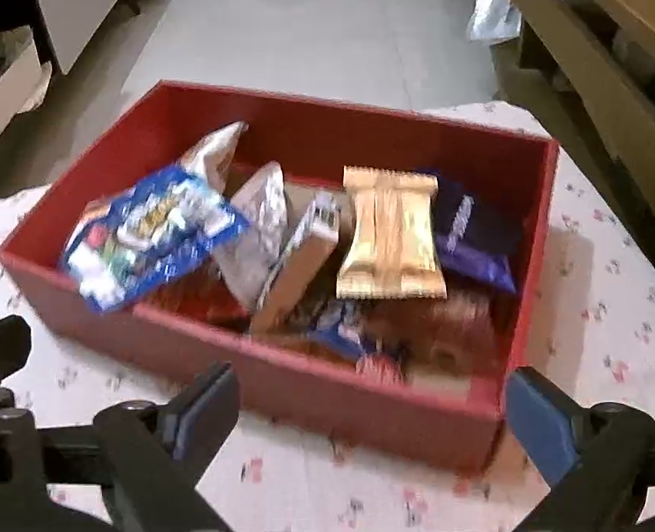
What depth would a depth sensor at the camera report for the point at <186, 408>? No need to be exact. 10 centimetres
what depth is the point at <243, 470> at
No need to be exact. 27 centimetres
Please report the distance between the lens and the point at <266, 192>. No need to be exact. 34 centimetres
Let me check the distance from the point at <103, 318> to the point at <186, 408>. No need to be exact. 20 centimetres
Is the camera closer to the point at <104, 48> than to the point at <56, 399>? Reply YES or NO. NO
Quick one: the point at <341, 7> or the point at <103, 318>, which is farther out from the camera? the point at <341, 7>
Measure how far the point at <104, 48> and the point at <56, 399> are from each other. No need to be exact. 124 centimetres
